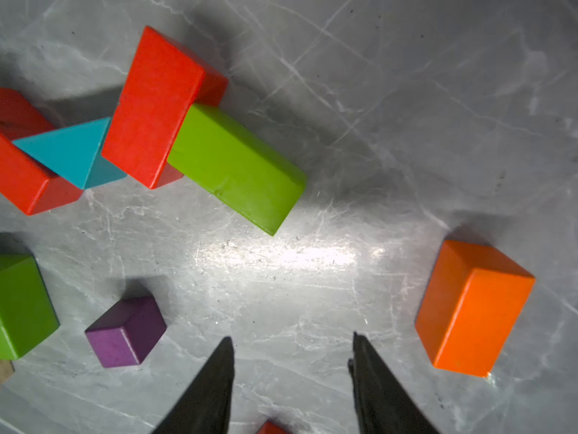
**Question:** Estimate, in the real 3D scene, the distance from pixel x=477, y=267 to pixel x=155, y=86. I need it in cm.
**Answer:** Around 16.6 centimeters

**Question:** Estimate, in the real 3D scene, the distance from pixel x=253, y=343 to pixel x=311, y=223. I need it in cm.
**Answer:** Around 9.9 centimeters

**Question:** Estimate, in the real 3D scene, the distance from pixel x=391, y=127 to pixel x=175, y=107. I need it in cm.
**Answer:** Around 10.6 centimeters

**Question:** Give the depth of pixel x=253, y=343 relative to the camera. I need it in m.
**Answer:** Around 0.181 meters

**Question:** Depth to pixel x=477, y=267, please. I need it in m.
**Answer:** Around 0.118 meters

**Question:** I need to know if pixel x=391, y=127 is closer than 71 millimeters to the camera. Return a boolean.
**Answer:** False

